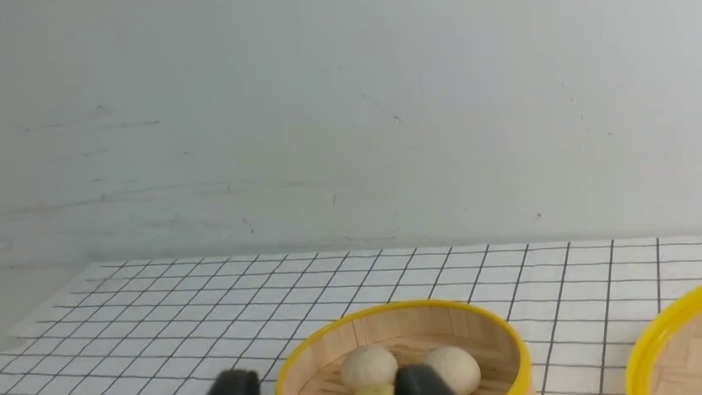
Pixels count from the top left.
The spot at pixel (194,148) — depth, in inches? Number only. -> 44
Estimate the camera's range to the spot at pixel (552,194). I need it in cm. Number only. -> 95
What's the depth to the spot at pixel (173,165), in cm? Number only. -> 113
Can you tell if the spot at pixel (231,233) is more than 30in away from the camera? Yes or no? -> Yes.
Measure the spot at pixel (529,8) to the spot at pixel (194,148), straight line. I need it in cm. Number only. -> 50
